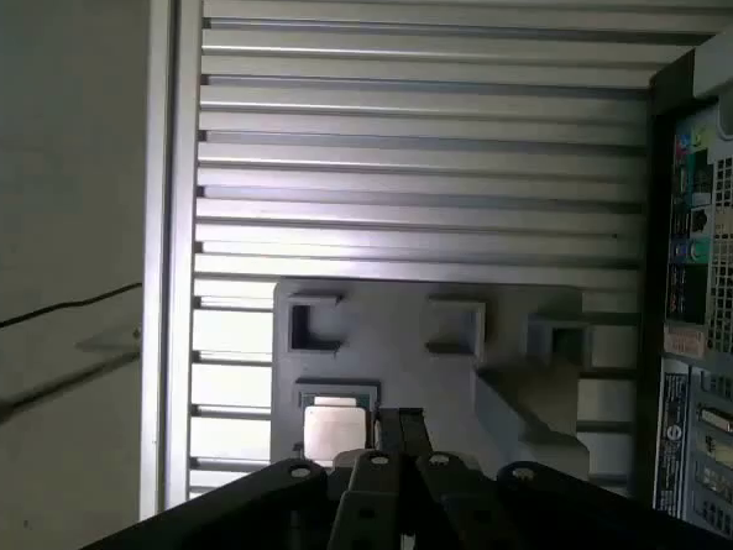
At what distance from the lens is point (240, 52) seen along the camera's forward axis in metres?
0.347

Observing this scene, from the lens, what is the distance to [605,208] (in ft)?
1.138

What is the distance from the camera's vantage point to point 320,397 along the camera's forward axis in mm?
333

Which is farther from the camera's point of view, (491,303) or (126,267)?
(126,267)

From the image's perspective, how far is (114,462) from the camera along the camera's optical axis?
119.1 cm

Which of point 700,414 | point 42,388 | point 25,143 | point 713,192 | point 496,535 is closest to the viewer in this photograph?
point 496,535

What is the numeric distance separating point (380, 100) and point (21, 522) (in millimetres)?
1444

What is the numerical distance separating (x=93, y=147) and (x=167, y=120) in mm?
988

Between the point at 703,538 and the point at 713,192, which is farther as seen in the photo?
the point at 713,192

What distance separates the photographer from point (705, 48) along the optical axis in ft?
0.924

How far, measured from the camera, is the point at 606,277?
1.142 feet

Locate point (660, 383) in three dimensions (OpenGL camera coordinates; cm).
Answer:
(20.0, -7.4, -33.1)

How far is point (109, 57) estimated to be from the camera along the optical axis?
116.2 cm

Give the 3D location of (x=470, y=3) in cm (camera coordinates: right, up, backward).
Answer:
(7.3, 19.1, -34.3)

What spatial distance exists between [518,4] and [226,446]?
37.9 centimetres

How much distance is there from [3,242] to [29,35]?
506 mm

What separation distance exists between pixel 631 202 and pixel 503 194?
0.296 ft

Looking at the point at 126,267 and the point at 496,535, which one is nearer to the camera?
the point at 496,535

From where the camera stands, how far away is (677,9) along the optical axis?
340mm

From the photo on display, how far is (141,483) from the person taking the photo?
0.354 metres

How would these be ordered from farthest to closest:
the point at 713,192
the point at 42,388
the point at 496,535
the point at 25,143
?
the point at 25,143
the point at 42,388
the point at 713,192
the point at 496,535

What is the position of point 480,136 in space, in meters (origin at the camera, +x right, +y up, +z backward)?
(0.080, 0.098, -0.346)

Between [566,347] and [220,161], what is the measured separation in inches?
10.68
